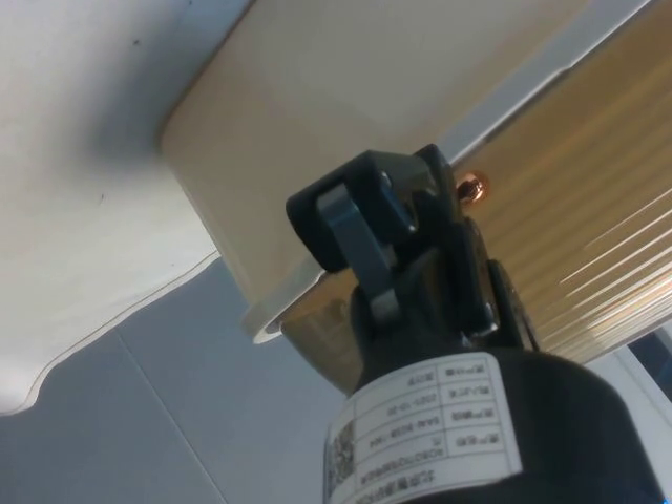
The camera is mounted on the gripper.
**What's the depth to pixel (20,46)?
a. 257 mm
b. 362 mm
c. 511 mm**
a. 257 mm

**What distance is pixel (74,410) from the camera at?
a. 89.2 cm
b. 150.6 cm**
b. 150.6 cm

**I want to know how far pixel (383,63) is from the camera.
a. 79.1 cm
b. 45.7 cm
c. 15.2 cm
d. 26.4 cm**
d. 26.4 cm

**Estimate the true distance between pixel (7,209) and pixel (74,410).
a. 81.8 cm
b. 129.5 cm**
b. 129.5 cm

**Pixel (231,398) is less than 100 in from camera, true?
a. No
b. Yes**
b. Yes

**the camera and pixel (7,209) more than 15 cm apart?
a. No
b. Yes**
b. Yes

